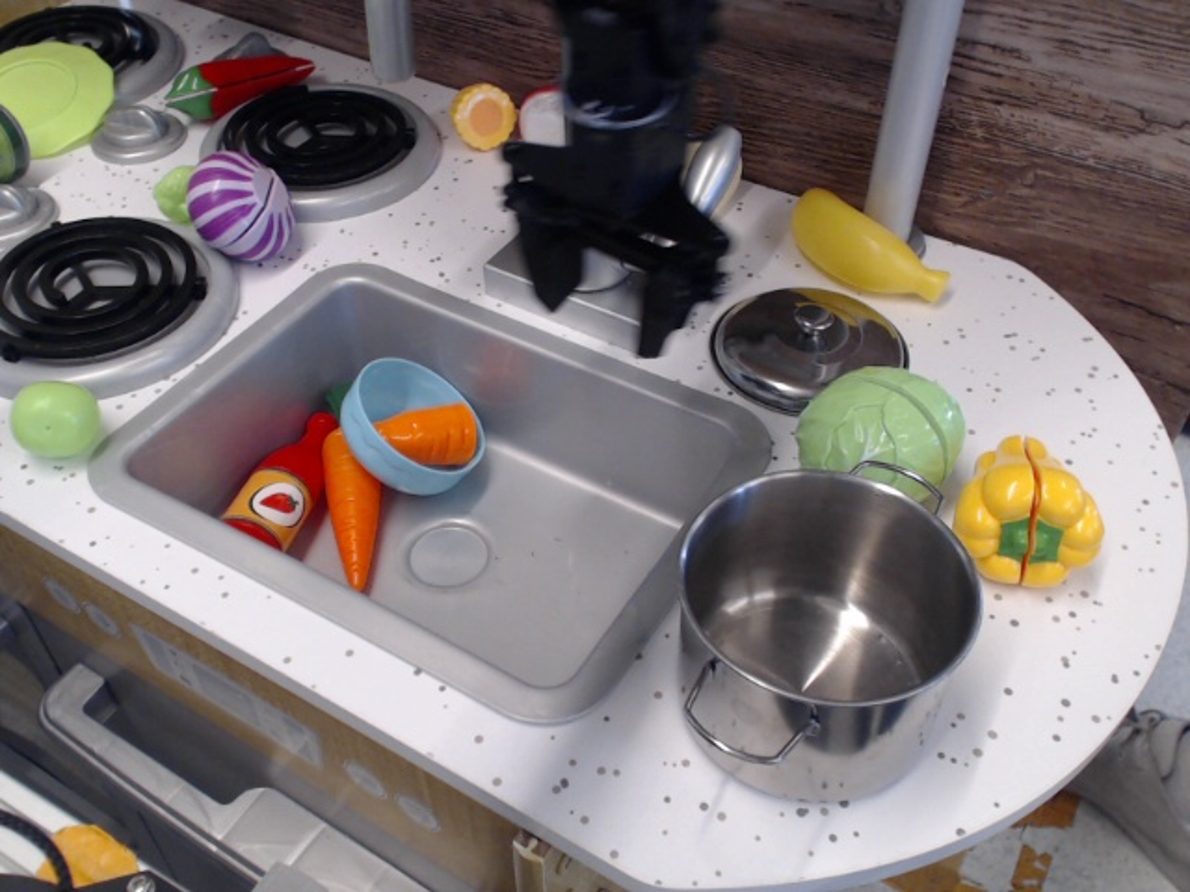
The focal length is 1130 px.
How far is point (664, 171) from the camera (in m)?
0.425
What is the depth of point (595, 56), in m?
0.373
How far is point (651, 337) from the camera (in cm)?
45.2
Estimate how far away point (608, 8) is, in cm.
36.3
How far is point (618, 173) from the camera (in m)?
0.404
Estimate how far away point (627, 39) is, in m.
0.362
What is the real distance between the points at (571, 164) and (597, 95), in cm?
3.5
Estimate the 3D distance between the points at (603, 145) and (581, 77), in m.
0.026
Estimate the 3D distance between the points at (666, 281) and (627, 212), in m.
0.029
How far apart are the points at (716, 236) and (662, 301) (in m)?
0.034
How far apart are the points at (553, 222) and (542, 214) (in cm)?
0.6
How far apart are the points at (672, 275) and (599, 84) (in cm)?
7.7
